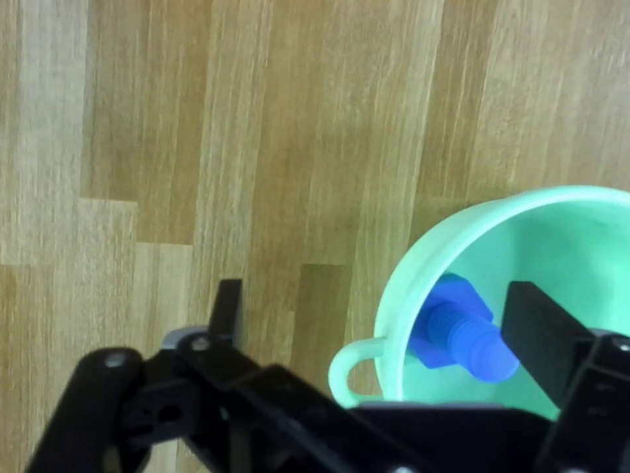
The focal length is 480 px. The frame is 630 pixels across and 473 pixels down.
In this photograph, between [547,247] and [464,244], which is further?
[547,247]

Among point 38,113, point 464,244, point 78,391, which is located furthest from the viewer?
point 38,113

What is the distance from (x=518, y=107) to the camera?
0.254 m

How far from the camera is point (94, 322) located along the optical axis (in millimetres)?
238

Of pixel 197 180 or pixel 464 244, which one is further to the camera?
pixel 197 180

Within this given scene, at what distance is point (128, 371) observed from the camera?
10.1 cm

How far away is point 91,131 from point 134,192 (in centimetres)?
3.4

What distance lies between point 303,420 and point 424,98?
0.654 ft

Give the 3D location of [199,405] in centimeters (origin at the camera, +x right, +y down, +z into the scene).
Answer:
(-2.8, 4.0, 11.3)

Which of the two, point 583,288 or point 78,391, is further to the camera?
point 583,288

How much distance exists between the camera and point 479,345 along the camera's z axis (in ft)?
0.631

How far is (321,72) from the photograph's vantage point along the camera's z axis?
0.235 m

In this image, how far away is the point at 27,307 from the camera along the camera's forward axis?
0.230 m

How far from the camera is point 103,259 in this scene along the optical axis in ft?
0.765

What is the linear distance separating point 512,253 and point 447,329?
78 mm

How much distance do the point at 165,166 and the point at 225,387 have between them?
161mm

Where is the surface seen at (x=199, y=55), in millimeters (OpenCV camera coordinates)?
(-54, -85, 225)

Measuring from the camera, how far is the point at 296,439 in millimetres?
80

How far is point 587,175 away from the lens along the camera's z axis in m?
0.267

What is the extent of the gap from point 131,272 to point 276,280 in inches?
2.89

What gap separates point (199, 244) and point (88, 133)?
0.243 feet

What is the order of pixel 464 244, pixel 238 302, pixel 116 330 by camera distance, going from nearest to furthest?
pixel 238 302 → pixel 464 244 → pixel 116 330

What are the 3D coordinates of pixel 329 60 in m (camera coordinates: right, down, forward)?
(0.007, -0.086, 0.235)
